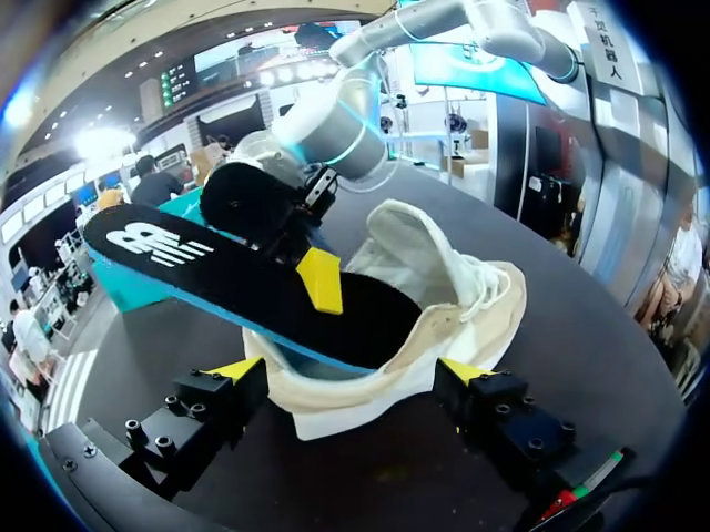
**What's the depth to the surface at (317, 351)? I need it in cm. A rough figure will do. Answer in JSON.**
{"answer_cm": 12}

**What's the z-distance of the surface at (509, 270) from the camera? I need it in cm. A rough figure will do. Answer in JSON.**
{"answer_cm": 20}

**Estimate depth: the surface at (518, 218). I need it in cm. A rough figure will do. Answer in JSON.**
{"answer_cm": 159}

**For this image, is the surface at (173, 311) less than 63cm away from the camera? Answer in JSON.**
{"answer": true}

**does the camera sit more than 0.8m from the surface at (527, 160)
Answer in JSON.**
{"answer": true}

